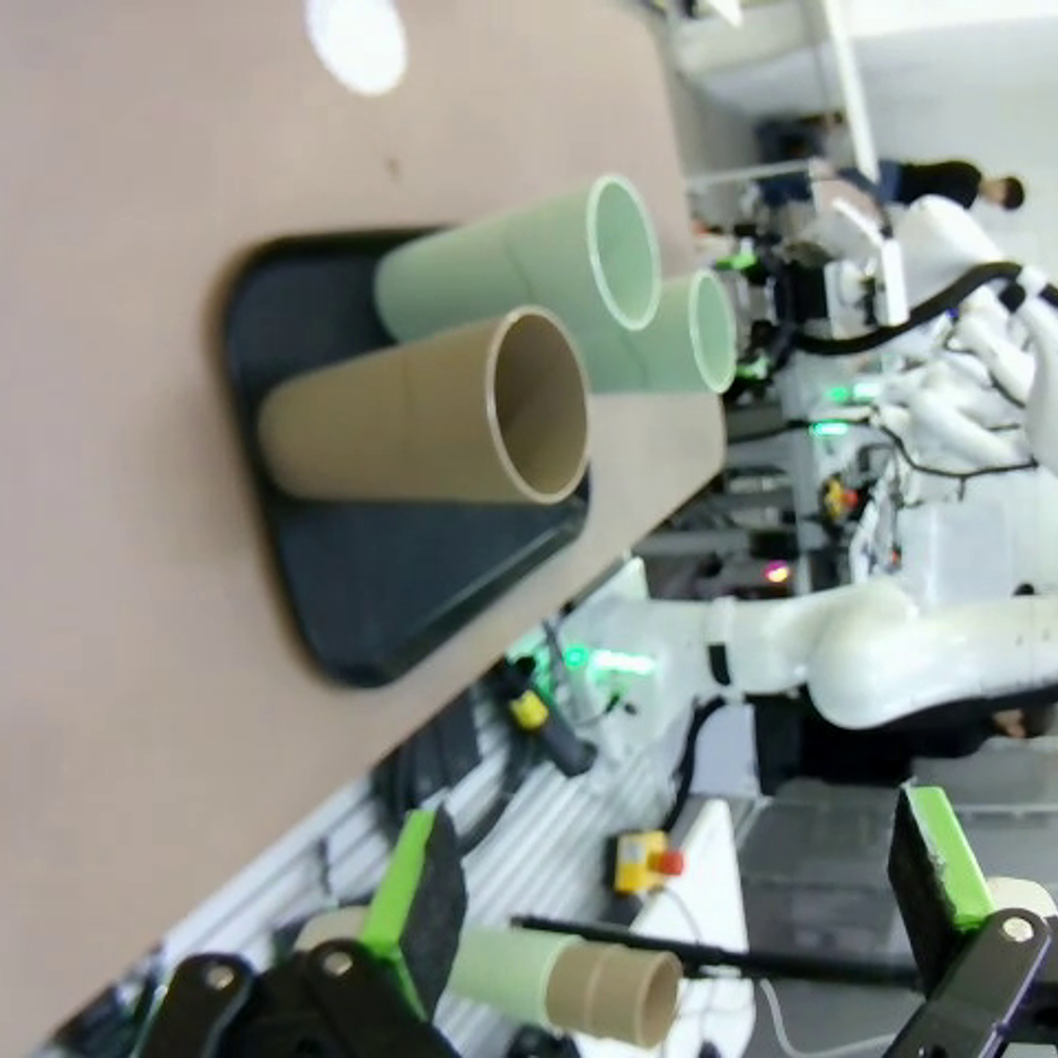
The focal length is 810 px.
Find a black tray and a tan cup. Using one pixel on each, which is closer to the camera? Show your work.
Black tray: at (386, 578), depth ≈ 48.0 cm
Tan cup: at (470, 413), depth ≈ 31.3 cm
Comparison: 31.3 < 48.0
Closer: tan cup
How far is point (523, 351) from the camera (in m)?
0.372
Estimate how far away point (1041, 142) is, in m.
4.162
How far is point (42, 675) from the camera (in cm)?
27.9
